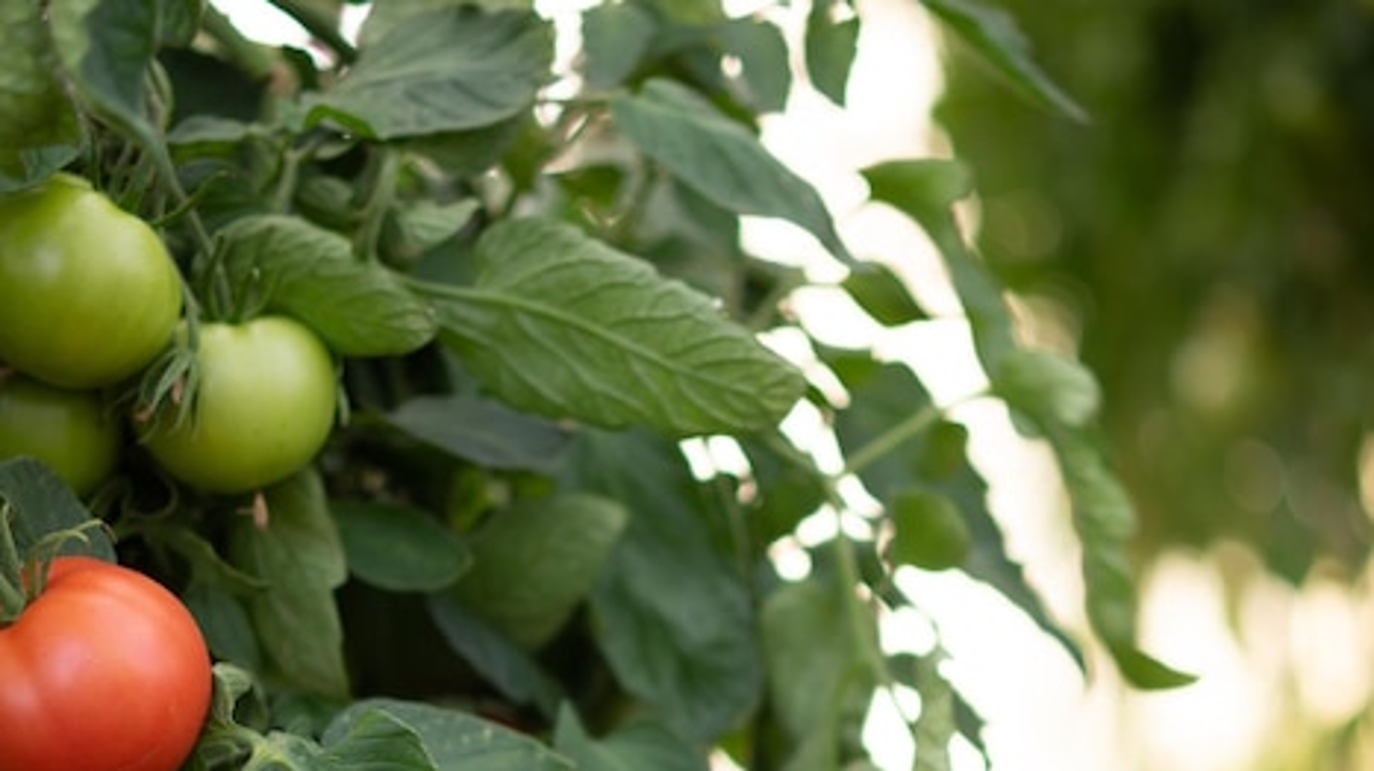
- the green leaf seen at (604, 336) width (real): 5 centimetres
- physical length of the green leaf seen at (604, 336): 12 centimetres
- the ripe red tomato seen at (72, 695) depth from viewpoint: 79 centimetres
